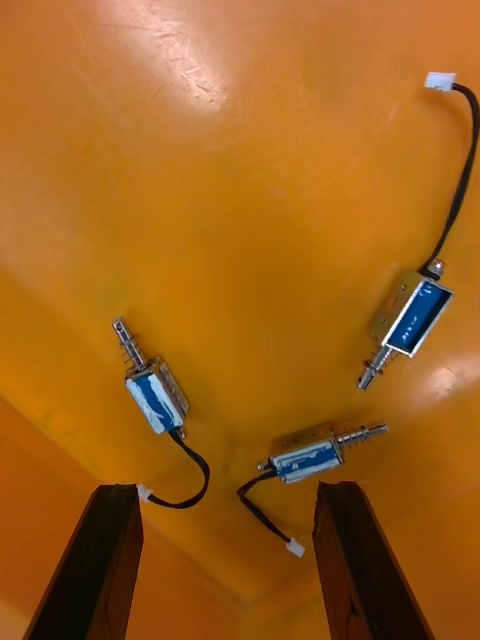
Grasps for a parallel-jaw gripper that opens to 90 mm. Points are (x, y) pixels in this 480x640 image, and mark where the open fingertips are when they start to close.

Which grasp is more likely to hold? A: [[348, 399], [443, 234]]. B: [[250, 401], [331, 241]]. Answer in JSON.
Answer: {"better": "A", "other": "misses"}

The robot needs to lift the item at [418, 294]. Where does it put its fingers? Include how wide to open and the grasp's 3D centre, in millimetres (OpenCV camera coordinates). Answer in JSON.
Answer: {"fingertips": [[353, 305], [436, 343]], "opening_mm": 39, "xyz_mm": [67, 6, 160]}

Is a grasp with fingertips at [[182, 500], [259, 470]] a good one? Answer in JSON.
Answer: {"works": false, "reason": "misses"}

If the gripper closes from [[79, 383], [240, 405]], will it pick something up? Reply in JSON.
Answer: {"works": true}

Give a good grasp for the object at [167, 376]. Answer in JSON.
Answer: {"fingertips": [[128, 412], [202, 380]]}

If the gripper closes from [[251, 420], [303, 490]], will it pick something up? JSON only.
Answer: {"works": true}

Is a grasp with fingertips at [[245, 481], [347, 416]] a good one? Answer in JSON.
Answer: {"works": false, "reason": "too_narrow"}

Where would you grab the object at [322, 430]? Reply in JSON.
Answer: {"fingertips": [[272, 418], [319, 477]]}

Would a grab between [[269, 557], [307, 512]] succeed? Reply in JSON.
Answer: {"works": true}

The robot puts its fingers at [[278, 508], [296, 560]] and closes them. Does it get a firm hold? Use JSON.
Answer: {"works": false, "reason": "slips"}

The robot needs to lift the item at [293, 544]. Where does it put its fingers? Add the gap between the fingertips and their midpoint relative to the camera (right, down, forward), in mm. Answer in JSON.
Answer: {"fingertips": [[279, 549], [305, 525]], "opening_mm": 22, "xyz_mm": [33, 120, 205]}

